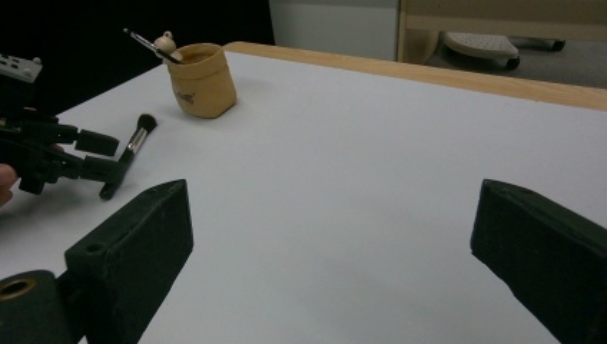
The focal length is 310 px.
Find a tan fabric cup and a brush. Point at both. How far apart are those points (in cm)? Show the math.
Tan fabric cup: pixel (201, 78), depth ≈ 38.0 cm
Brush: pixel (146, 122), depth ≈ 41.1 cm
Offset in the image plane ≈ 9.6 cm
Depth offset = 41.1 - 38.0 = 3.1 cm
Total distance = √(offset in the image plane² + depth offset²) = √(9.6² + 3.1²) = 10.1 cm
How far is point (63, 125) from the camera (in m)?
0.328
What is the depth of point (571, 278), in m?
0.066
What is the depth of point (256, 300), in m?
0.217
